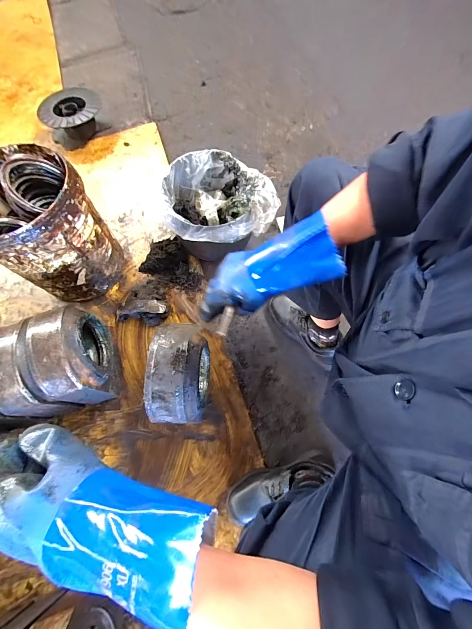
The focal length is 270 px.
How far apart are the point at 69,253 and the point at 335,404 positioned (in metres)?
0.693

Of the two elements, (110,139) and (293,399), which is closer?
(293,399)

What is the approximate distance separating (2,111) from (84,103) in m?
0.429

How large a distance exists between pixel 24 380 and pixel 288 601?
0.613 meters

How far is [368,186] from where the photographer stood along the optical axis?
0.319 meters

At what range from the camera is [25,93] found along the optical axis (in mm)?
1260

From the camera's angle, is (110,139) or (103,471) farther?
(110,139)

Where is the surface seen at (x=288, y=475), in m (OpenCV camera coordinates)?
(0.109, 0.336, 0.573)

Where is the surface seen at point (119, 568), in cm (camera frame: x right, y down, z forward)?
(-8.4, 18.4, 19.8)

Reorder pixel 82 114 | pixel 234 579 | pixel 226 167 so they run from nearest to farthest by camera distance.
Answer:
pixel 234 579 < pixel 226 167 < pixel 82 114

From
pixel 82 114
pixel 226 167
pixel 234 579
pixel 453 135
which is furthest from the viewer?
pixel 82 114

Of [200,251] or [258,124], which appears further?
[258,124]

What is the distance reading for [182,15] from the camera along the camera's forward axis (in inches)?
59.74

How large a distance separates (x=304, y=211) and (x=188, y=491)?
691 millimetres

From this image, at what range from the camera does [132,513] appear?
20.1 cm

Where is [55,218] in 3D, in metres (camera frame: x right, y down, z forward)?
(-0.396, -0.211, 0.600)

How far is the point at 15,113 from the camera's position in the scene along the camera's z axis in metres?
1.198

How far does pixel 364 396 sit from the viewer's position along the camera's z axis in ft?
1.024

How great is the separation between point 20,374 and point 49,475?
456mm

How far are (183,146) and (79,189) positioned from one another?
622 millimetres

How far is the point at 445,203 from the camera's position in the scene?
0.872 feet

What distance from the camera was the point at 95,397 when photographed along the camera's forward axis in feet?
2.283

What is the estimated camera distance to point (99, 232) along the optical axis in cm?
75.6
